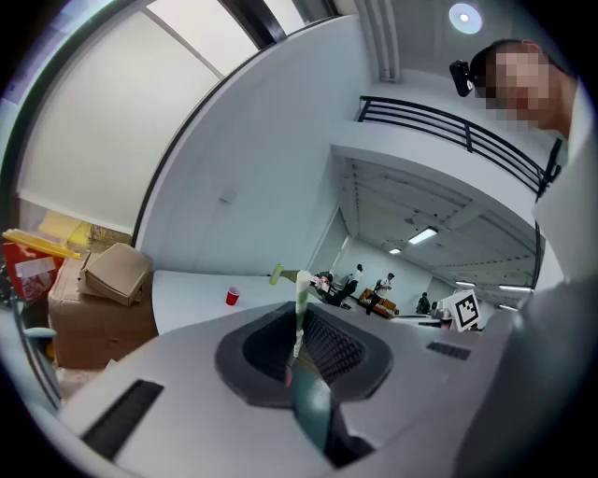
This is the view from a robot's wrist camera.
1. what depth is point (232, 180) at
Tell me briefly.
Somewhere near 76.6 cm.
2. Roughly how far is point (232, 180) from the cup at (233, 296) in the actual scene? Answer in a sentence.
It comes to 65.0 cm.
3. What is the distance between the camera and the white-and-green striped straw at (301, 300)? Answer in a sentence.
It's roughly 9.4 cm from the lens.
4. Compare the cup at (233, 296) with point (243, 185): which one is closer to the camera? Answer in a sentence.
The closer one is the cup at (233, 296).
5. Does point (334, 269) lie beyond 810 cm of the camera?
No.
